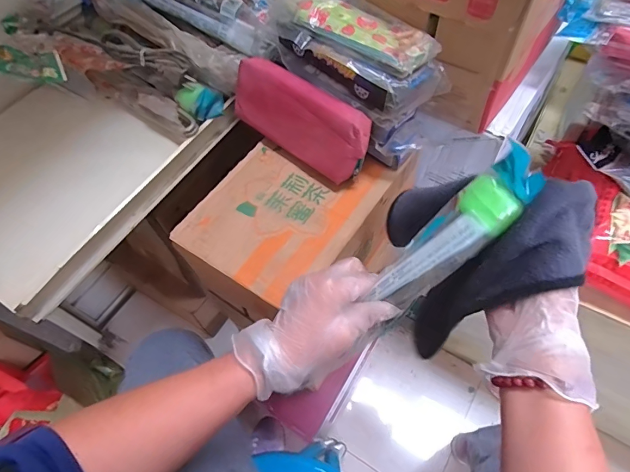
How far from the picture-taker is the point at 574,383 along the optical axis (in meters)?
0.277

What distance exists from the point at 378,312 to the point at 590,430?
0.551 ft

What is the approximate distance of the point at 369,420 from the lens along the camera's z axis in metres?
1.041

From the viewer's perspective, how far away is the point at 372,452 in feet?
3.140

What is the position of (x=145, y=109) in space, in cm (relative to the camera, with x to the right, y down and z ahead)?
(-23.6, -17.6, 56.0)

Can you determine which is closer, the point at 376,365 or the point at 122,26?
the point at 122,26

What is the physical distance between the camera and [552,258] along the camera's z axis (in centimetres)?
29.6

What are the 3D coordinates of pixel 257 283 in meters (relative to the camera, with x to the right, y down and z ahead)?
(-0.064, 0.053, 0.450)

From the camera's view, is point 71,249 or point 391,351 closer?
point 71,249

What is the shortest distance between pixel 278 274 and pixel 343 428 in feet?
2.238

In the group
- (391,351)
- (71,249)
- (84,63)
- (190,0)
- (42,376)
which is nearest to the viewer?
(71,249)

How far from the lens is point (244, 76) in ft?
1.754

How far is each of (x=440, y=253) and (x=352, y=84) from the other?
0.248 m

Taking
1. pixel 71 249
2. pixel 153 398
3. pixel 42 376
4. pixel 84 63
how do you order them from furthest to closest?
pixel 42 376 > pixel 84 63 > pixel 71 249 > pixel 153 398

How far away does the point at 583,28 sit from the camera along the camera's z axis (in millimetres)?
521

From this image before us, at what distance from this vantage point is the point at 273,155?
55.4 cm

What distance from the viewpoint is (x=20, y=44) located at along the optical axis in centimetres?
46.8

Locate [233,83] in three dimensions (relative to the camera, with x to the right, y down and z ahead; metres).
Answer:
(-0.110, -0.204, 0.539)

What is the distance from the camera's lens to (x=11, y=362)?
765 mm

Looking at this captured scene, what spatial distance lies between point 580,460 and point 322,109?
39.5cm

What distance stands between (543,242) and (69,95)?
0.691 metres

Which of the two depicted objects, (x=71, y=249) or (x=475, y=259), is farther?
(x=71, y=249)

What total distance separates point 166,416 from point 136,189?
0.293m
